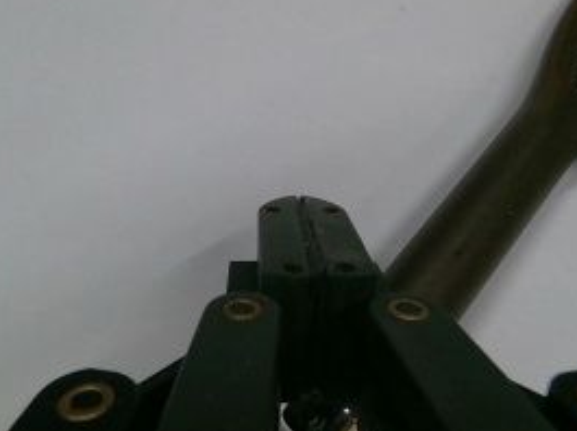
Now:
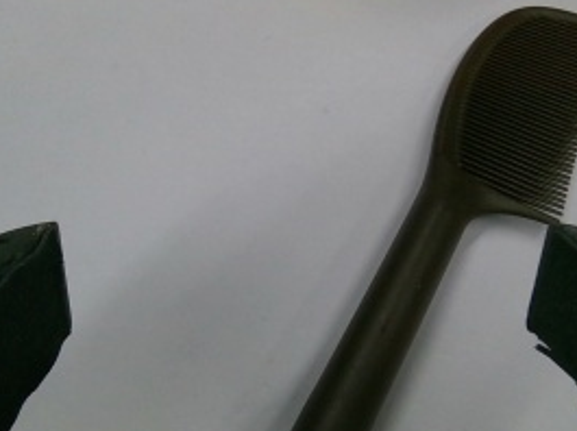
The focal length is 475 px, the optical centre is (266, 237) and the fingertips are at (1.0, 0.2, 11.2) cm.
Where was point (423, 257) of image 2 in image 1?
[518, 187]
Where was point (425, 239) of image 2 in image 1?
[524, 165]
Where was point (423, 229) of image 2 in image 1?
[523, 153]
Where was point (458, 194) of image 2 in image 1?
[569, 121]
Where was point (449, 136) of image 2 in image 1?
[567, 52]
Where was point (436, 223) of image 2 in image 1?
[537, 148]
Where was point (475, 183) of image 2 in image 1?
out of view
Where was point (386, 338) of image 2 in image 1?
[460, 264]
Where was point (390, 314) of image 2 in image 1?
[469, 239]
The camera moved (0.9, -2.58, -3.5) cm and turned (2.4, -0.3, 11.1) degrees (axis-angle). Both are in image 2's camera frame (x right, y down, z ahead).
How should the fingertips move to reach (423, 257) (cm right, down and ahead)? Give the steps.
Same point in image 1: (518, 187)
Lens distortion: small
Without the rotation = (518, 187) rotated by (-2.4, 0.3, -11.1) degrees = (507, 159)
Shift in y = 159 - 257 = -98 px
Pixels from centre = 159 - 237 = -78 px
Depth = (focal length × move down - pixels from centre × move ahead) / shift = (475 × (-2.58) - (-78) × (-3.5)) / (-98) = (-1225.5 - 273) / (-98) = -1498.5 / (-98) = 15.3 cm
Right of the camera = (x - centre x) × depth / focal length = (423 - 266) × 15.3 / 475 = 5.1 cm
Down from the camera = (y - centre y) × depth / focal length = (257 - 237) × 15.3 / 475 = 0.6 cm
From the fingertips = (right, down, depth) - fingertips = (5.1, 0.6, 15.3) - (1.0, 0.2, 11.2) = (4.1, 0.4, 4.1) cm
Would closing now pinch that exact spot? no
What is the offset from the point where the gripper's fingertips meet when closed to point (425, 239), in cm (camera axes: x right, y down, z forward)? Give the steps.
Same point in image 1: (524, 165)
Lens distortion: small
Without the rotation = (524, 165) rotated by (-2.4, 0.3, -11.1) degrees = (509, 137)
Shift in y = 137 - 239 = -102 px
Pixels from centre = 137 - 237 = -100 px
Depth = (focal length × move down - pixels from centre × move ahead) / shift = (475 × (-2.58) - (-100) × (-3.5)) / (-102) = (-1225.5 - 350) / (-102) = -1575.5 / (-102) = 15.4 cm
Right of the camera = (x - centre x) × depth / focal length = (425 - 266) × 15.4 / 475 = 5.2 cm
Down from the camera = (y - centre y) × depth / focal length = (239 - 237) × 15.4 / 475 = 0.1 cm
From the fingertips = (right, down, depth) - fingertips = (5.2, 0.1, 15.4) - (1.0, 0.2, 11.2) = (4.2, -0.1, 4.2) cm
Would closing now pinch that exact spot? no
